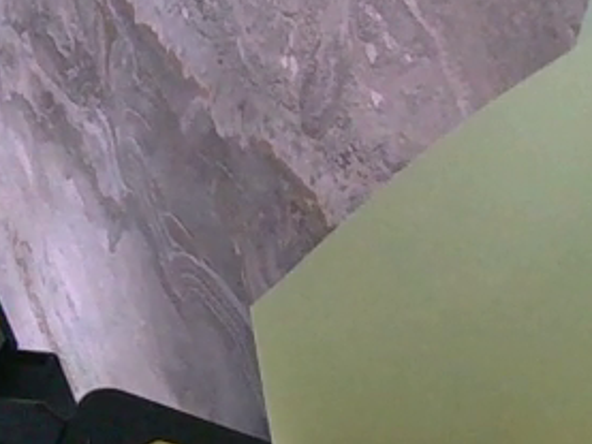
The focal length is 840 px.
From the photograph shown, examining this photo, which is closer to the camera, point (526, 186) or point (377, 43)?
point (526, 186)

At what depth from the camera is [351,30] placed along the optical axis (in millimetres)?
129

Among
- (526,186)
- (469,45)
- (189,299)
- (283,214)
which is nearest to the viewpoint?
(526,186)

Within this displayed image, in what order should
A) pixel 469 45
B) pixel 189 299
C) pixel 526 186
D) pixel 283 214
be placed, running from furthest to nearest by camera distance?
pixel 189 299 > pixel 283 214 > pixel 469 45 > pixel 526 186

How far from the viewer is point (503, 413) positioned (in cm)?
8.7

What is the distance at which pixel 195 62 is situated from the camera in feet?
0.563

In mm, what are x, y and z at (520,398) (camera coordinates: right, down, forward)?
(23, 18, 86)

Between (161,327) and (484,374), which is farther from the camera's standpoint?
(161,327)

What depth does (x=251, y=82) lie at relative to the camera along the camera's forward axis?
0.155m

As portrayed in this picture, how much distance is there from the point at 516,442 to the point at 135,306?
5.78 inches

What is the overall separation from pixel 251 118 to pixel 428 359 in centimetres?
7.6

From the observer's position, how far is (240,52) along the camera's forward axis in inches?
6.17

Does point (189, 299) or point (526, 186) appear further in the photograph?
point (189, 299)

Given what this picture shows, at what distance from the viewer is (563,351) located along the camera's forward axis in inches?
3.22

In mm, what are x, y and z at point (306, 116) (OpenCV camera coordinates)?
(2, -18, 143)

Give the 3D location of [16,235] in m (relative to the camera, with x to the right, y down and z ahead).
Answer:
(-0.096, 0.005, 0.297)

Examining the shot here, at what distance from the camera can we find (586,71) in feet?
0.259

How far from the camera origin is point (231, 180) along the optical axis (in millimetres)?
167

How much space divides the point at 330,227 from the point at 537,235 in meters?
0.062

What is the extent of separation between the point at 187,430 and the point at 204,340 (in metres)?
0.052

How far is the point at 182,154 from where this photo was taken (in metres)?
0.183

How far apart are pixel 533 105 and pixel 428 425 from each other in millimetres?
38
